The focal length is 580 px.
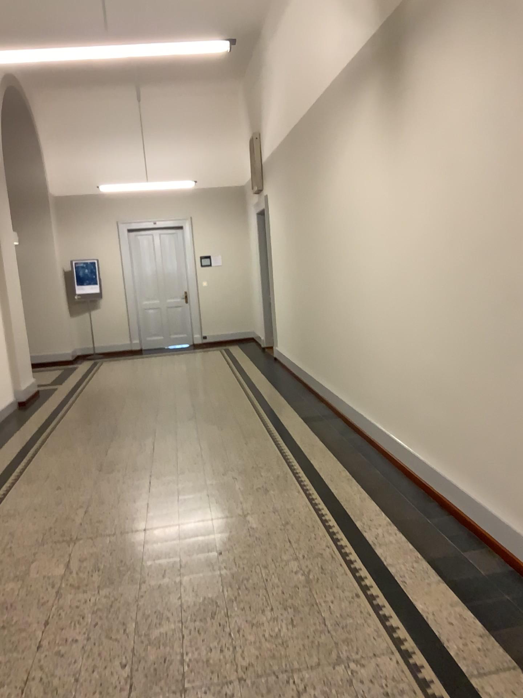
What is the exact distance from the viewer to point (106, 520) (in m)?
3.62

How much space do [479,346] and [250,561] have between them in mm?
1607

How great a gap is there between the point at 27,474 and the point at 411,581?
10.3 feet

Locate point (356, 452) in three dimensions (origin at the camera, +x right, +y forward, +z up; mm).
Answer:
(762, 4598, -877)

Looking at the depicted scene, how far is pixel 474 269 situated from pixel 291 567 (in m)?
1.75

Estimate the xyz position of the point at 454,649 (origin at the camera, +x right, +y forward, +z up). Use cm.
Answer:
(75, 223, -118)

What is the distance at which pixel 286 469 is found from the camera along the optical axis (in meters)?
4.29

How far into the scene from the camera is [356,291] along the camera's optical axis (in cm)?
485

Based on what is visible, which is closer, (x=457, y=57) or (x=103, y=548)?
(x=457, y=57)

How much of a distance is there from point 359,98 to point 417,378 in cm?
215

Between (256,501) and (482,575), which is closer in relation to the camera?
(482,575)

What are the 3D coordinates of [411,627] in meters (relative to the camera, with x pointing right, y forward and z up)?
(0.62, 2.38, -1.17)

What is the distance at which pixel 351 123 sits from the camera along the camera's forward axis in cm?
457

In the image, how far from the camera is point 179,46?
3.55 metres

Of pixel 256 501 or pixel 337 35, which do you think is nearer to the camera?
pixel 256 501

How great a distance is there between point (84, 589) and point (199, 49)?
3.15 m

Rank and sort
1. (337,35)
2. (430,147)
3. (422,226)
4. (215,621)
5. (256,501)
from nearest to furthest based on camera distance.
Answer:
(215,621) < (430,147) < (422,226) < (256,501) < (337,35)

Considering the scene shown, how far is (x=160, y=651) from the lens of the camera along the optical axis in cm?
235

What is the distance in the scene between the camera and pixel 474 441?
3.09 m

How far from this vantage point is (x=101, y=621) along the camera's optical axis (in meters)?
2.58

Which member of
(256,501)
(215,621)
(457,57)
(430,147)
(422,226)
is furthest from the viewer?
(256,501)

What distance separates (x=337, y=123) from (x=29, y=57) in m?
2.50

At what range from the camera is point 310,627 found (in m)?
2.44
